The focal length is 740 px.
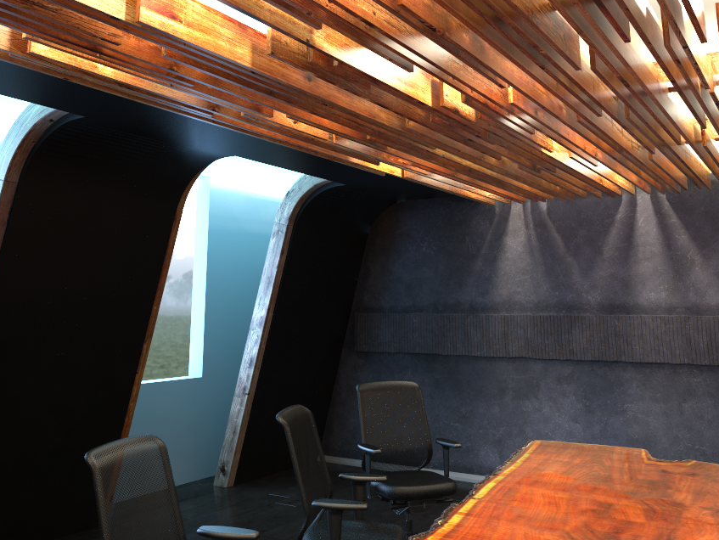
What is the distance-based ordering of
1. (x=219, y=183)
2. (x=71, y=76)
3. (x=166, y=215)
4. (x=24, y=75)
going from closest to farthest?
(x=71, y=76), (x=24, y=75), (x=166, y=215), (x=219, y=183)

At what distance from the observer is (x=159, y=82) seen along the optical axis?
3.65 meters

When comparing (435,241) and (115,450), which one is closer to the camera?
(115,450)

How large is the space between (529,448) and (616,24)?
3.60m

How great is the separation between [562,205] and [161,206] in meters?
4.24

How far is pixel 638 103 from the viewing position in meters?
4.33

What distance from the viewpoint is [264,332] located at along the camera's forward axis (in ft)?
26.2

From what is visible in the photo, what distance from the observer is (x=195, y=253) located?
861 centimetres

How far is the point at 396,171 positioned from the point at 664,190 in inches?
112

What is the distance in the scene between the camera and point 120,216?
5.93m

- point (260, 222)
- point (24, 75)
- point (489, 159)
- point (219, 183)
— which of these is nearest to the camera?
point (24, 75)

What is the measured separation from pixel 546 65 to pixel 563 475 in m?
2.60

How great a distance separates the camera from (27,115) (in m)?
4.95

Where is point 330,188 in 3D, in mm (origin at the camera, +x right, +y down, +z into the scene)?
(-301, -842, 7777)

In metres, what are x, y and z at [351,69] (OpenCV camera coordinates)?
(-0.03, -0.97, 3.52)

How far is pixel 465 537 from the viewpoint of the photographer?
140 inches

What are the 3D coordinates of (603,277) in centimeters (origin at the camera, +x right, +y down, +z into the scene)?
(248, 6, 783)

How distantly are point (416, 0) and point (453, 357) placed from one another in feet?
20.5

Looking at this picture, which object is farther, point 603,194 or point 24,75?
point 603,194

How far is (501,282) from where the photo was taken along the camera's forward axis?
8.38 metres

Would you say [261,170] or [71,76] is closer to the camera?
[71,76]

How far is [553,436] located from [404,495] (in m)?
3.00

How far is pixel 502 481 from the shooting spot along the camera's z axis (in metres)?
4.64
